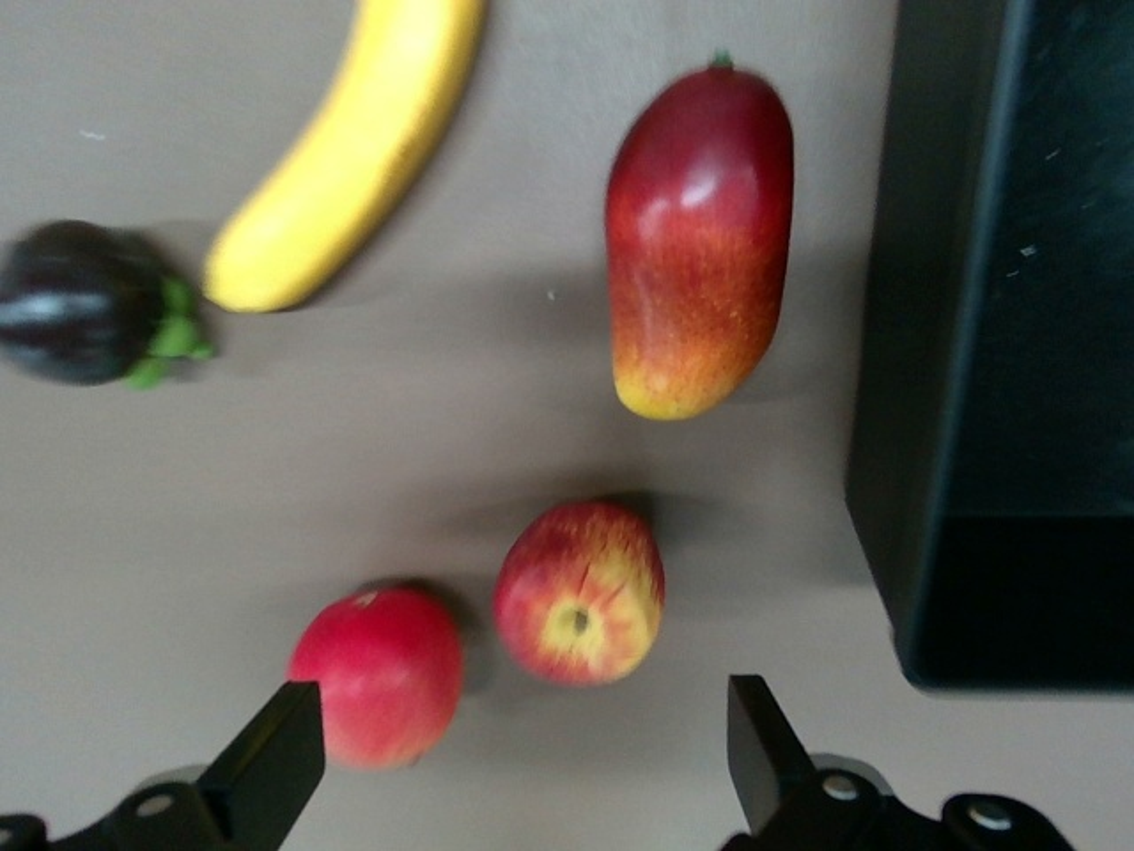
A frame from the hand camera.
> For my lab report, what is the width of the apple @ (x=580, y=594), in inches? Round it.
Approximately 3 inches
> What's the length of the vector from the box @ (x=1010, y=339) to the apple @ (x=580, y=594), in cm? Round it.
Approximately 20 centimeters
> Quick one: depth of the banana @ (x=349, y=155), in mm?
Approximately 233 millimeters
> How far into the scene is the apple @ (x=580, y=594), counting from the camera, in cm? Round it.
Approximately 26 centimeters
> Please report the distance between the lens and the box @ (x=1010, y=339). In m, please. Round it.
Approximately 0.27 meters
